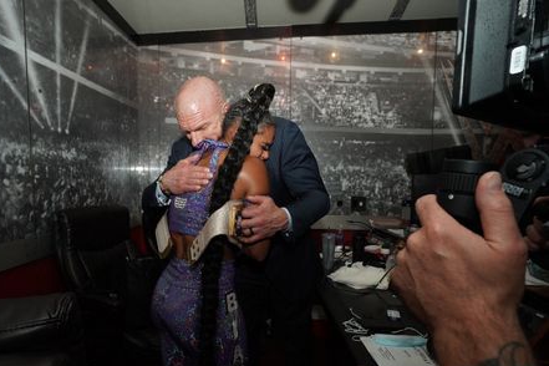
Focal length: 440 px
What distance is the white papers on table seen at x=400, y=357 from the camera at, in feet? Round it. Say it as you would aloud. Four feet.
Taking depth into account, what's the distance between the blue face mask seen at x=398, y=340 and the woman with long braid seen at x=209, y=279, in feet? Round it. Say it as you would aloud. Two feet.
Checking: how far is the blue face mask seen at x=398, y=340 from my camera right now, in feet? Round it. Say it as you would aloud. Five feet.
